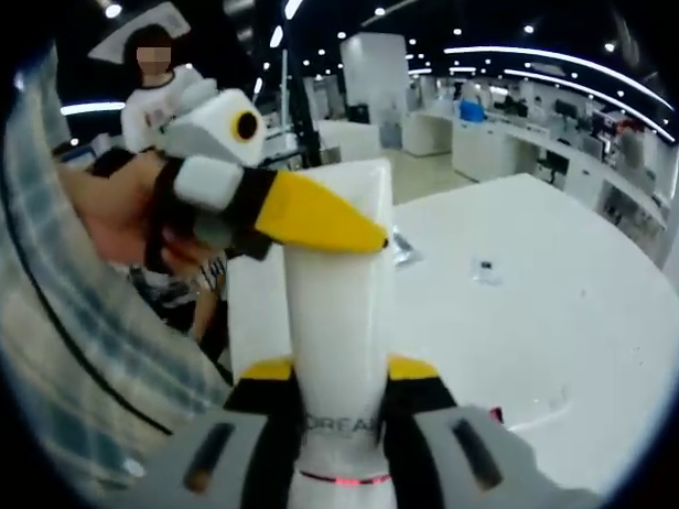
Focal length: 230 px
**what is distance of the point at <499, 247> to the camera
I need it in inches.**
around 15.6 in

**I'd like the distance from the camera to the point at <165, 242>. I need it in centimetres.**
around 12.2 cm

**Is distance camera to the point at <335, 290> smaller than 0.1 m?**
yes

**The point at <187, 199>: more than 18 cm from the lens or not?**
no

